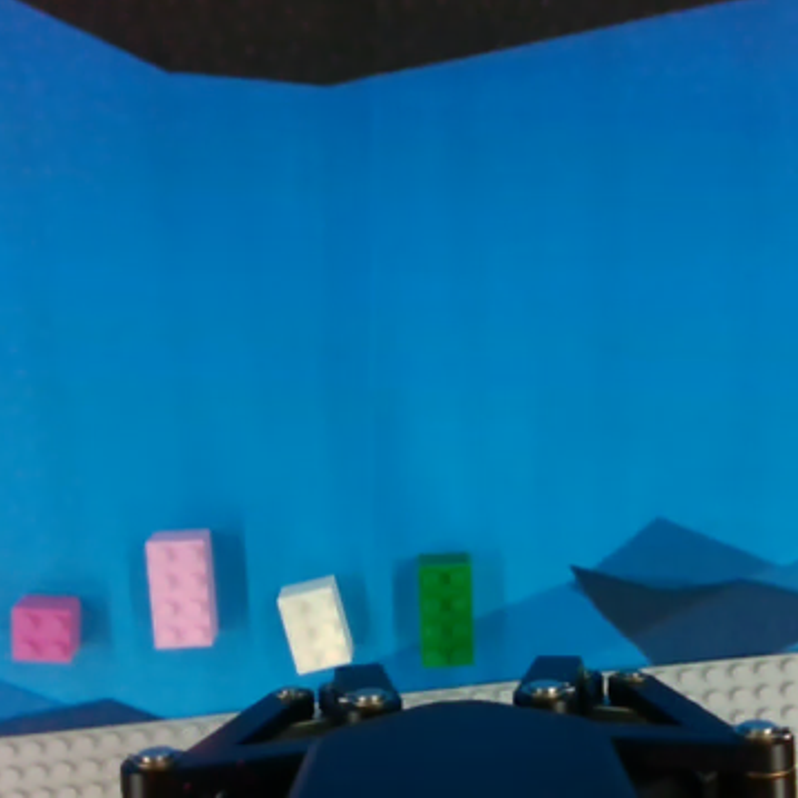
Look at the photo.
Prompt: For someone standing opposite the camera and facing it, is the small green plastic Lego brick at [446, 573] to their left or right of the white block at [313, 611]?
Response: Left.

Prompt: Asked which side of the small green plastic Lego brick at [446, 573] the white block at [313, 611] is on, which answer would be a lie, left or right?
Response: Right.

